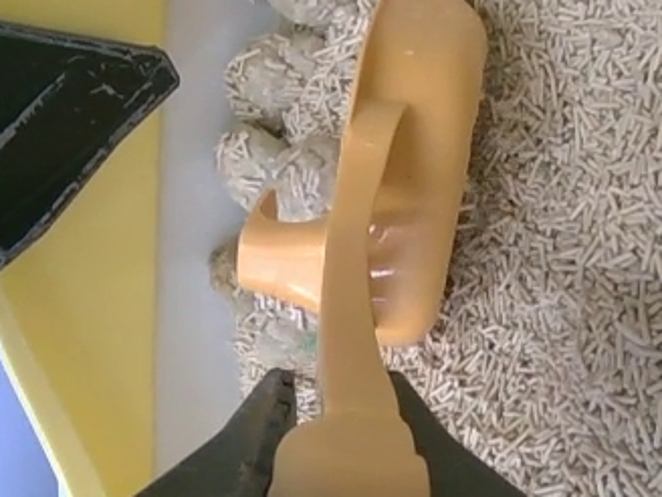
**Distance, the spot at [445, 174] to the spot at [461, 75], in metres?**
About 0.024 m.

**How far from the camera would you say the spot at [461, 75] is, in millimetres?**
About 196 mm.

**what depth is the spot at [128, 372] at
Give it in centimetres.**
About 24.3 cm.

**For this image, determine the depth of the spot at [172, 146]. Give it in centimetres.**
About 25.1 cm.

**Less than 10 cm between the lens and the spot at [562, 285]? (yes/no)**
No.

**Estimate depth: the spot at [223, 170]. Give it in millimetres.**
About 239 mm.

